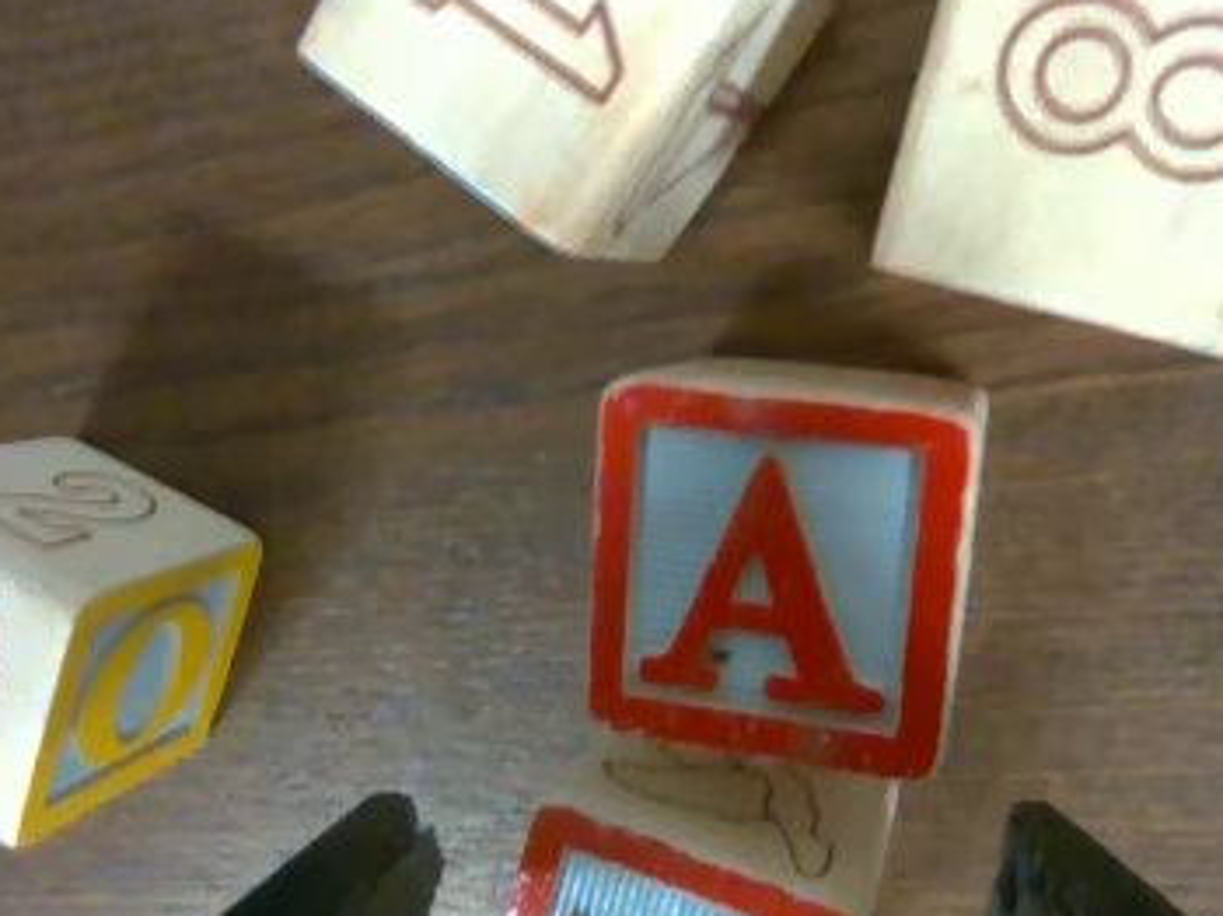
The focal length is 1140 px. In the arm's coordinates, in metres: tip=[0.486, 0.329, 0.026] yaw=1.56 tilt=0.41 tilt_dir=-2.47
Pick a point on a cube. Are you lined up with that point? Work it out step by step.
Cube: at (777, 571)
Spot straight below the gripper: (700, 856)
Error right in the picture ≈ 0.007 m
Error up in the picture ≈ 0.025 m
Picture right, in the arm's axes = (cos(yaw), sin(yaw)) = (cos(1.56), sin(1.56)) = (0.011, 1.000)
Picture up, in the arm's axes = (-sin(yaw), cos(yaw)) = (-1.000, 0.011)
Move = error right × picture right + error up × picture up = 0.007 × (0.011, 1.000) + 0.025 × (-1.000, 0.011) = (-0.025, 0.007) m
Target = tip + move = (0.486, 0.329) + (-0.025, 0.007) = (0.461, 0.336) m
Distance to move = √((-0.025)² + 0.007²) = 0.026 m
Lined up (within 0.02 m)? 0.026 ≥ 0.02, so no
